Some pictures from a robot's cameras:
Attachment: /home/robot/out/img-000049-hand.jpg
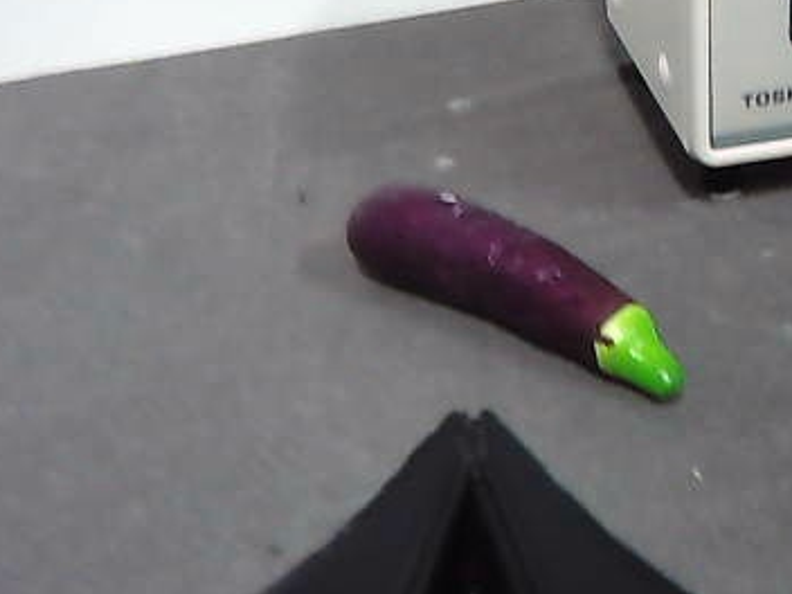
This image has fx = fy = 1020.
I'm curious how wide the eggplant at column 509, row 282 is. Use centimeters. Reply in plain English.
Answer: The width across the eggplant at column 509, row 282 works out to 3.8 cm.
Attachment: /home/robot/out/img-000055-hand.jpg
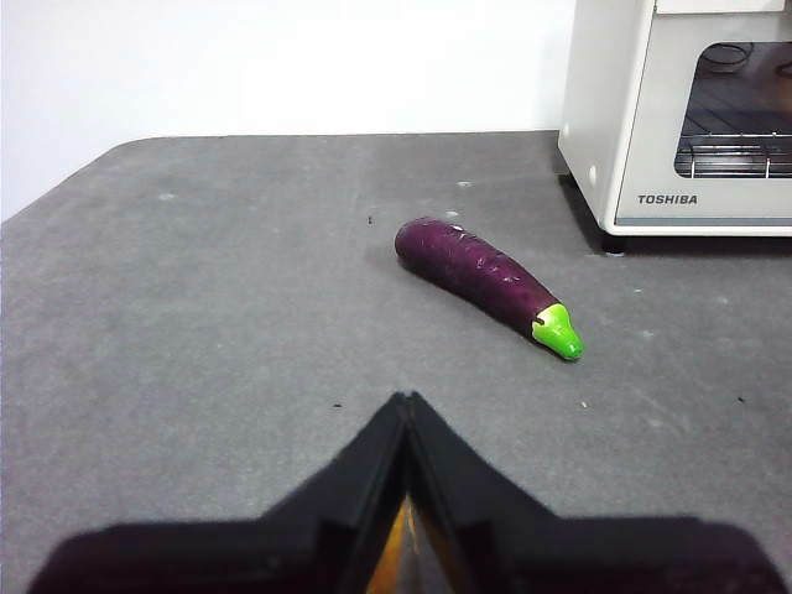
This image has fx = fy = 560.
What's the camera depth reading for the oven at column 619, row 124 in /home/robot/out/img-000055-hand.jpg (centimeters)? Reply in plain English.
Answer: Measured from the camera, the oven at column 619, row 124 in /home/robot/out/img-000055-hand.jpg is 38.5 cm away.
